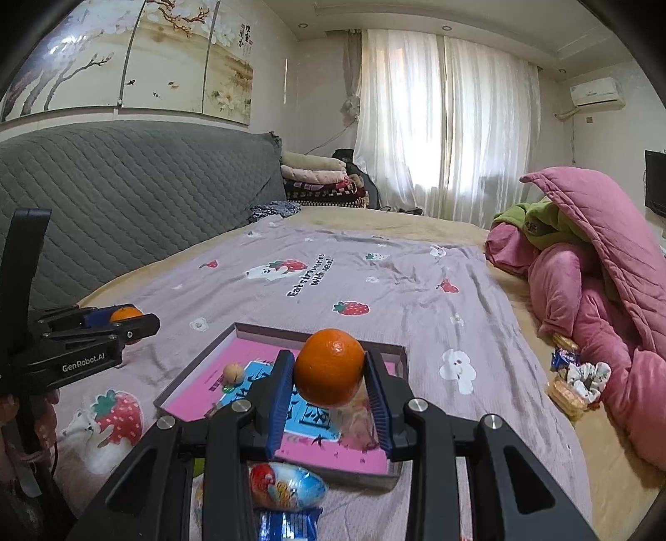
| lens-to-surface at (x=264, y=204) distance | 5 ft |
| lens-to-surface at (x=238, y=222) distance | 4 ft |
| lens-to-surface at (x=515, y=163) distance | 7 ft |
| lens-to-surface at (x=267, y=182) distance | 5 ft |
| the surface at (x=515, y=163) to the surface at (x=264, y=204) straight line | 9 ft |
